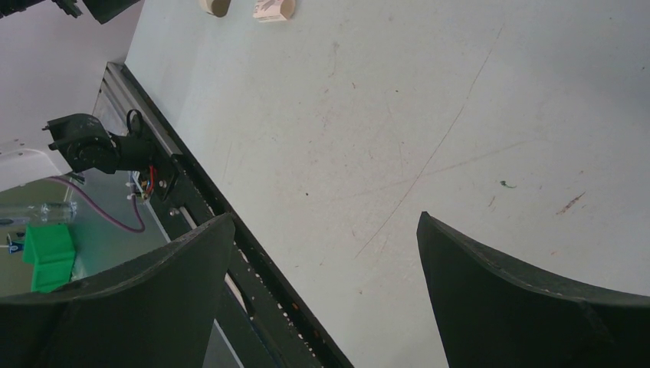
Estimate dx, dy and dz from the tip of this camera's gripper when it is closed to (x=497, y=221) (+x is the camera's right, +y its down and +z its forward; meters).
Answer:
(0.146, 0.015, 0.132)

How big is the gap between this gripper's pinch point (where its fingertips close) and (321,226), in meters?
0.245

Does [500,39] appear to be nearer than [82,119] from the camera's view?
Yes

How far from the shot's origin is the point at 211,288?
12.0 cm

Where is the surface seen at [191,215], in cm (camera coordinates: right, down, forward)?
(-22.8, 5.2, 54.9)

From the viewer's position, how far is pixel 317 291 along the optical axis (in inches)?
15.52

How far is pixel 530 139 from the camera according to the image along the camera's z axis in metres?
0.268

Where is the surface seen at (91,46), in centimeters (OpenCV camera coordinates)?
(-52.2, -30.4, 72.2)

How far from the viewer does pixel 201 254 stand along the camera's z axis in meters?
0.110

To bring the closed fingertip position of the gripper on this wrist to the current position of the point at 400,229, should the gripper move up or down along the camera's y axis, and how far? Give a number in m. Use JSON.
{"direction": "down", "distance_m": 0.029}

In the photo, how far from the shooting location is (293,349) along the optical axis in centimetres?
41.0

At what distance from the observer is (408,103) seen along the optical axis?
0.330m

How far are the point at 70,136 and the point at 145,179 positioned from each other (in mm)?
159

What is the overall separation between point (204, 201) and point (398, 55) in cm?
36.6

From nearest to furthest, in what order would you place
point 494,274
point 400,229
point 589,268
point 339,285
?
point 494,274 < point 589,268 < point 400,229 < point 339,285

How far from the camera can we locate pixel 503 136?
0.279m

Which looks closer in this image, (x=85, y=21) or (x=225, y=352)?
(x=225, y=352)

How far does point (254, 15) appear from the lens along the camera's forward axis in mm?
434

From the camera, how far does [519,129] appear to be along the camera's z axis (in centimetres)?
27.3

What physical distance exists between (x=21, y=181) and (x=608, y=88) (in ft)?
2.306

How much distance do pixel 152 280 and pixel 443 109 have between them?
0.290 metres

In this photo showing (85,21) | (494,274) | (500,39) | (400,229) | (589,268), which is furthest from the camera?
(85,21)

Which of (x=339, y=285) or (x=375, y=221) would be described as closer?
(x=375, y=221)

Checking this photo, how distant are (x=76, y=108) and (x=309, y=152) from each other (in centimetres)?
70.8

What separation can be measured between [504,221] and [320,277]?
0.693 feet

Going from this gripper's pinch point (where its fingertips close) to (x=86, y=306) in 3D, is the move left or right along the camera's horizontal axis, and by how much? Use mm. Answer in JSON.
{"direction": "left", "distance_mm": 41}

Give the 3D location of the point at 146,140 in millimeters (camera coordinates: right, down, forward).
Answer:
(-341, -82, 617)
